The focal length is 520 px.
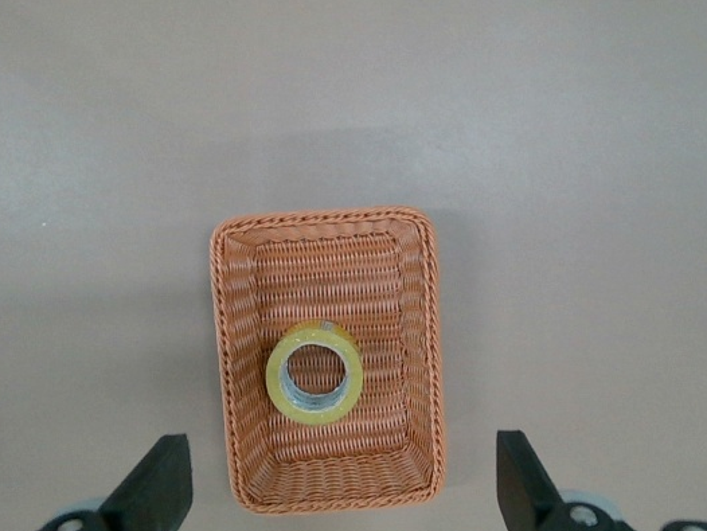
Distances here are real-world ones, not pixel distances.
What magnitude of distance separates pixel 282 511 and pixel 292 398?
0.130 m

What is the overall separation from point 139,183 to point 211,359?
0.744 feet

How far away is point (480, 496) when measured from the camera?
2.147ft

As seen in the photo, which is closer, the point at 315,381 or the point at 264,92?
the point at 264,92

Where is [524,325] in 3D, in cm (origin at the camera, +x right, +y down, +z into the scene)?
(20.9, 7.3, 62.5)

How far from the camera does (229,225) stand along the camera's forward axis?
572mm

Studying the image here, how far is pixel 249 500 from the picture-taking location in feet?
1.990

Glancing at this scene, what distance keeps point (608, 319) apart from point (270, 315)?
41.0 cm

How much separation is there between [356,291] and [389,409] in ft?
0.505

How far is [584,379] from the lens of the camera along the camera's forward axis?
631mm

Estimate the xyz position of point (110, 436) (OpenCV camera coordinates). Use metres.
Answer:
(-0.299, 0.210, 0.658)

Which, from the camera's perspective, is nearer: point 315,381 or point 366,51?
point 366,51

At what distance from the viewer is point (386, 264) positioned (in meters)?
0.619

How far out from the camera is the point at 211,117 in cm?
60.7

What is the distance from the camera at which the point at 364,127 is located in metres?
0.603

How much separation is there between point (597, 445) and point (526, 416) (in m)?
0.100

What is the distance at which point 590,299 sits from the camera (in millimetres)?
618

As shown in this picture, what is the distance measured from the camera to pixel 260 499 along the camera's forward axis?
2.022 feet

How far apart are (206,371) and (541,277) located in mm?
422

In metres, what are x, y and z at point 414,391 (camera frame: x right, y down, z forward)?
(0.073, 0.151, 0.623)

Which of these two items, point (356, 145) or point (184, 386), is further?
point (184, 386)
